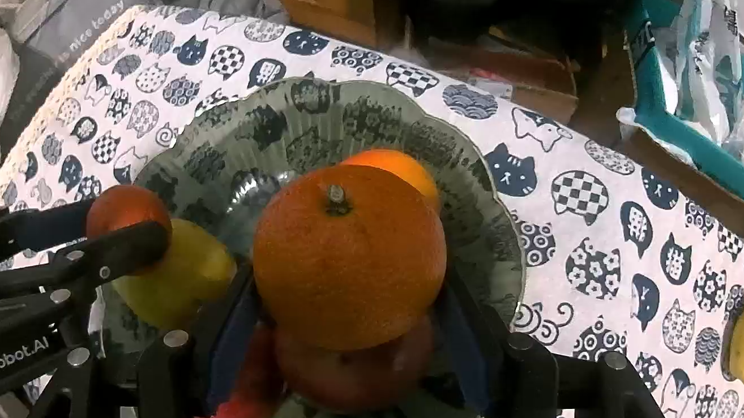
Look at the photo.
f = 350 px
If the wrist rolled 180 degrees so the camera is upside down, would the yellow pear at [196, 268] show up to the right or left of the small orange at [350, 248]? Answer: right
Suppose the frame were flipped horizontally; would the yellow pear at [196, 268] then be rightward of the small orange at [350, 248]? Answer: yes
